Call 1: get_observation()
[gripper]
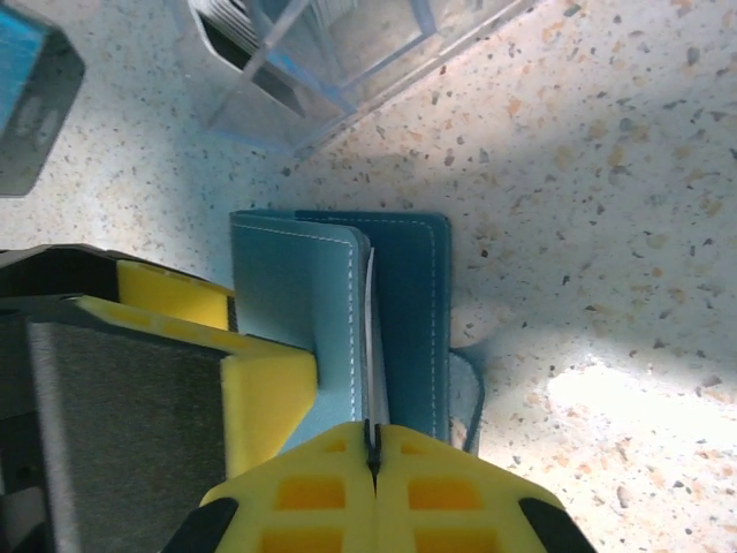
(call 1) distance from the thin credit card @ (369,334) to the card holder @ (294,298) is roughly 26mm
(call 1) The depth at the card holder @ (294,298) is 131mm.
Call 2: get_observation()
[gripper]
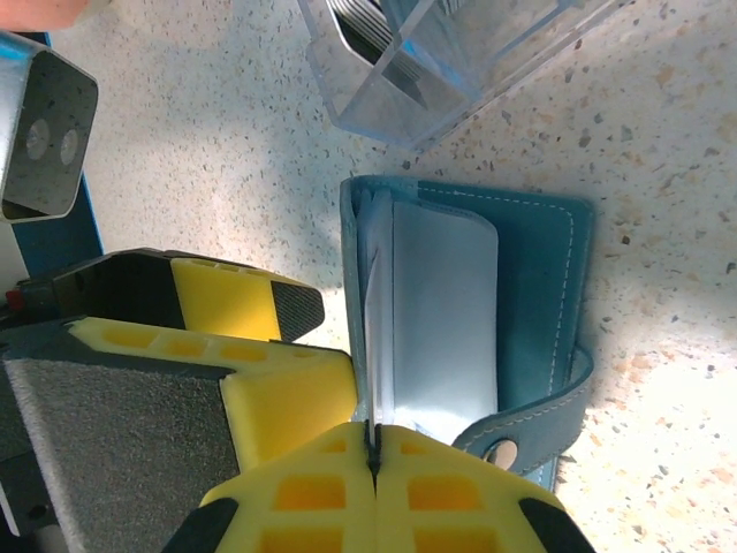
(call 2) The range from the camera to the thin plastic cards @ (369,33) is 95mm.
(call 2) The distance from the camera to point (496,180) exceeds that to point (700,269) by 33mm.
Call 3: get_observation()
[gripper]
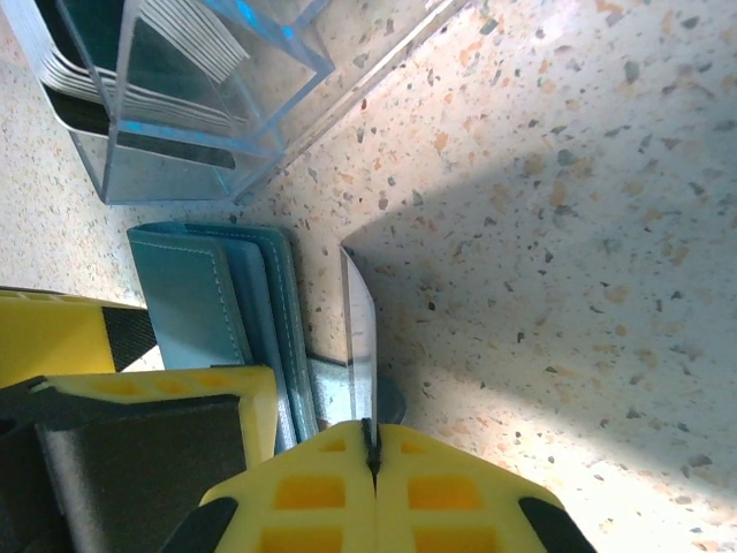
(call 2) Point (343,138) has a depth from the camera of 182mm.
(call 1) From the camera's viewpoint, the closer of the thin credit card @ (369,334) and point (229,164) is the thin credit card @ (369,334).
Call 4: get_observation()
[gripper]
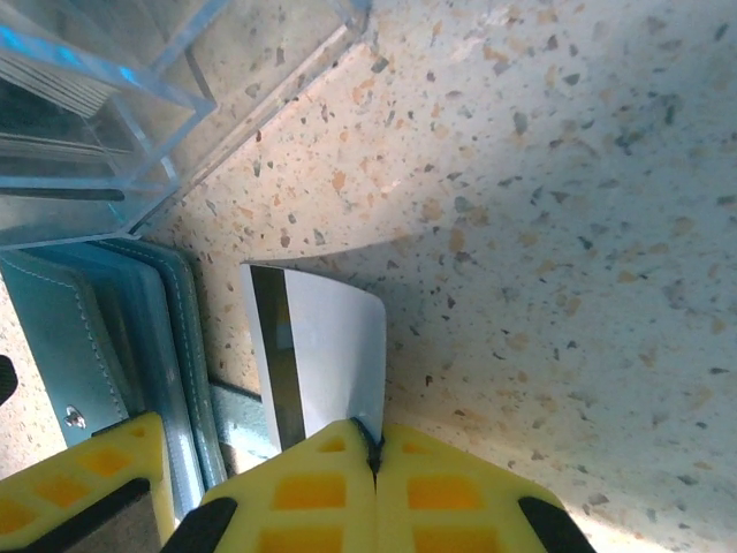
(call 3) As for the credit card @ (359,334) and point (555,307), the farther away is the credit card @ (359,334).
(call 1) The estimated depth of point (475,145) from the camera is 118mm.
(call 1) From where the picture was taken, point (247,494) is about 64mm away.
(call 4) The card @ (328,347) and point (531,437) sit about 46mm from each other.
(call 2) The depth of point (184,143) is 303mm.
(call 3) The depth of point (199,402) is 95mm.
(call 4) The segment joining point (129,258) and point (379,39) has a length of 86mm.
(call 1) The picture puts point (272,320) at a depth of 140mm.
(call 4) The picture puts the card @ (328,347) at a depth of 103mm.
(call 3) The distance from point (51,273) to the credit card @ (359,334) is 271mm.
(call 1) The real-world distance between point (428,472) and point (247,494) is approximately 28mm.
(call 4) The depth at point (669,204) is 62mm.
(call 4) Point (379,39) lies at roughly 76mm from the camera.
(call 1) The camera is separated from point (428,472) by 71mm.
